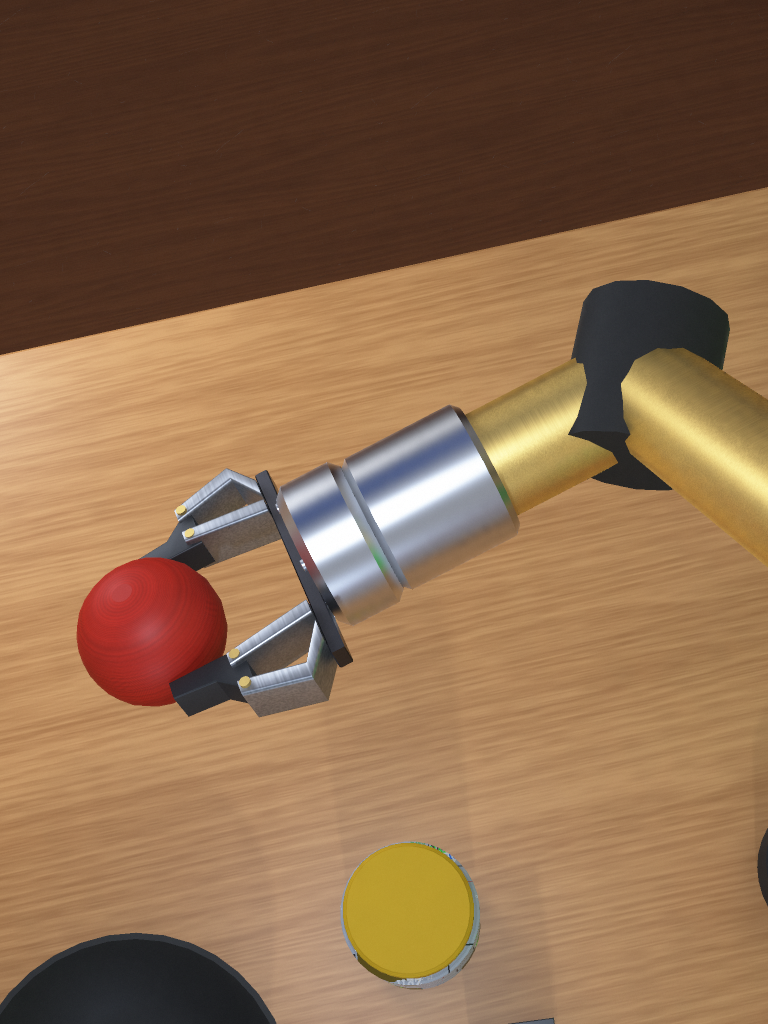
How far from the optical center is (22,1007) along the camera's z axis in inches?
30.91

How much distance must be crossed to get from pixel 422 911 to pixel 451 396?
0.31 m

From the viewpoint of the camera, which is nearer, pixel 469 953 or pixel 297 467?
pixel 469 953

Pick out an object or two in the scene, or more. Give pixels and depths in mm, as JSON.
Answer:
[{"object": "jar", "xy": [411, 915], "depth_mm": 732}]

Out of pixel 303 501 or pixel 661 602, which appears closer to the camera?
pixel 303 501

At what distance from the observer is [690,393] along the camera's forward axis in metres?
0.58

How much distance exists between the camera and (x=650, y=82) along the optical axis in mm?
2016

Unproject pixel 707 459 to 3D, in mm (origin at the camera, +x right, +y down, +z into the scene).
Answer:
(113, -18, 553)

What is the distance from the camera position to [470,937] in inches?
29.31

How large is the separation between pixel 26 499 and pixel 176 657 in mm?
324

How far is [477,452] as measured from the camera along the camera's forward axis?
61.8 centimetres

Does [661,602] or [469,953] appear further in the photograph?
[661,602]

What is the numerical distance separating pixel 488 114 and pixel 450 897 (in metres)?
1.46

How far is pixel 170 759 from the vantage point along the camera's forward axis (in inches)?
33.80

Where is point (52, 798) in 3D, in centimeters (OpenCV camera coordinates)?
(-17.9, 15.5, 85.6)

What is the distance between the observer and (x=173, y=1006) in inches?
31.86

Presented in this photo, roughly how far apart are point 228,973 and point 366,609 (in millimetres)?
245

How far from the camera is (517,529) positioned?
0.64 m
